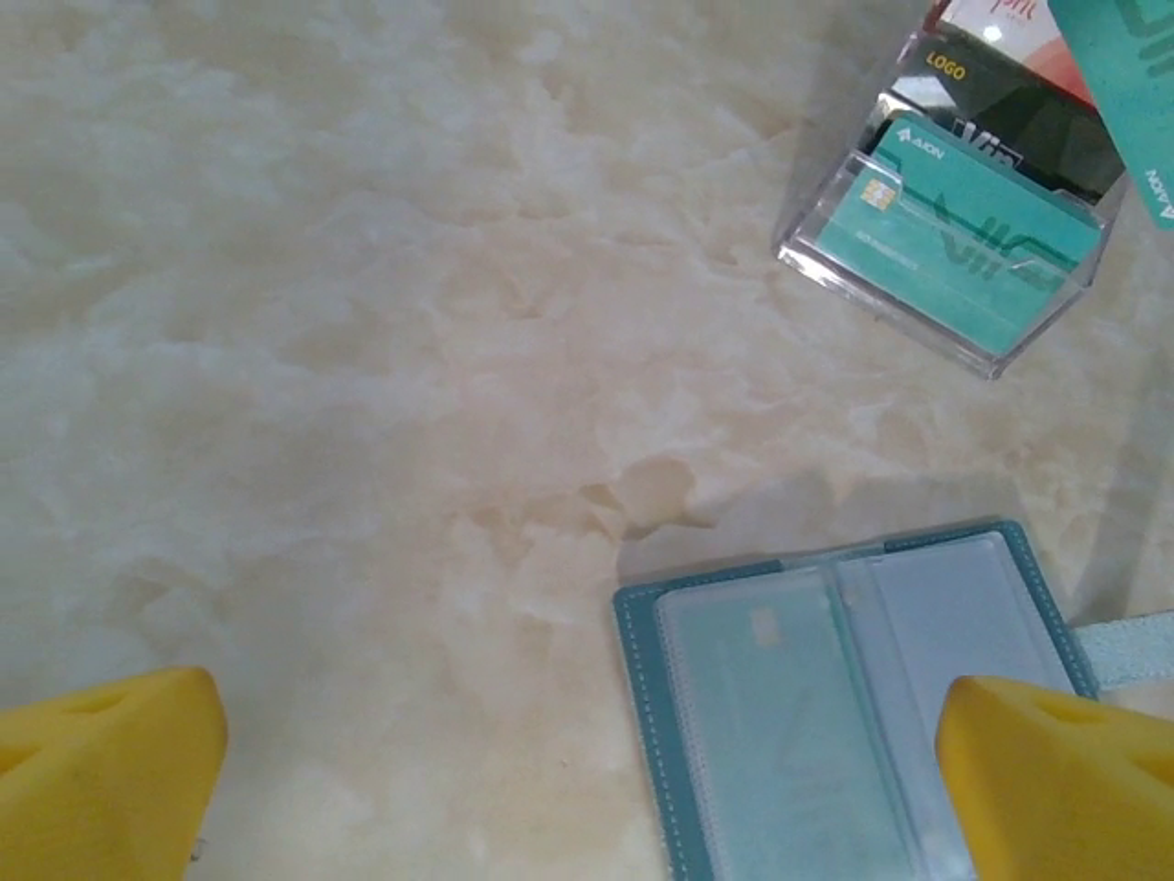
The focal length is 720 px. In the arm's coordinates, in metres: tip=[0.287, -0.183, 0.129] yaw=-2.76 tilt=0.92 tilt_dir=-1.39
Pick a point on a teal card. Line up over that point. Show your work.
Teal card: at (1123, 76)
Where the gripper would land: (468, 747)
Error right in the image ≈ 0.156 m
Error up in the image ≈ 0.171 m
Image right, in the arm's axes = (cos(yaw), sin(yaw)) = (cos(-2.76), sin(-2.76)) = (-0.928, -0.372)
Image up, in the arm's axes = (-sin(yaw), cos(yaw)) = (0.372, -0.928)
Move = error right * image right + error up * image up = 0.156 * (-0.928, -0.372) + 0.171 * (0.372, -0.928) = (-0.081, -0.217) m
Target = tip + move = (0.287, -0.183) + (-0.081, -0.217) = (0.206, -0.400) m
Distance to move = sqrt((-0.081)^2 + (-0.217)^2) = 0.232 m
Lined up to begin with (within 0.02 m)? 0.232 >= 0.02, so no
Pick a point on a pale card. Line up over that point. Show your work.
Pale card: at (771, 705)
Where the gripper would land: (468, 747)
Error right in the image ≈ 0.087 m
Error up in the image ≈ 0.013 m
Image right, in the arm's axes = (cos(yaw), sin(yaw)) = (cos(-2.76), sin(-2.76)) = (-0.928, -0.372)
Image up, in the arm's axes = (-sin(yaw), cos(yaw)) = (0.372, -0.928)
Move = error right * image right + error up * image up = 0.087 * (-0.928, -0.372) + 0.013 * (0.372, -0.928) = (-0.076, -0.044) m
Target = tip + move = (0.287, -0.183) + (-0.076, -0.044) = (0.211, -0.227) m
Distance to move = sqrt((-0.076)^2 + (-0.044)^2) = 0.088 m
Lined up to begin with (within 0.02 m)? 0.088 >= 0.02, so no
